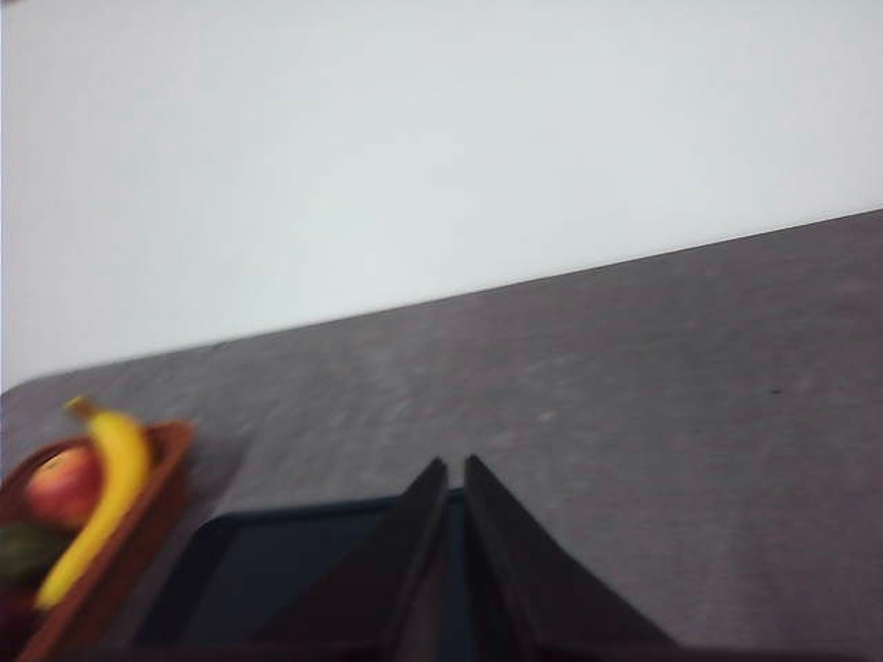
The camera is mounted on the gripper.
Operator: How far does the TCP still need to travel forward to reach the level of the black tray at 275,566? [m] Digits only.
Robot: 0.280
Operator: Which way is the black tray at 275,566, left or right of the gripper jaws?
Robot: left
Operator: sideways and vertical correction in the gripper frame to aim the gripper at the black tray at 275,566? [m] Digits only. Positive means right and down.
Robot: [-0.137, 0.273]
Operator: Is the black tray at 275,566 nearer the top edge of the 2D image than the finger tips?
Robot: no
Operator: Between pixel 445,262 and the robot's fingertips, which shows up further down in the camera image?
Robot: the robot's fingertips
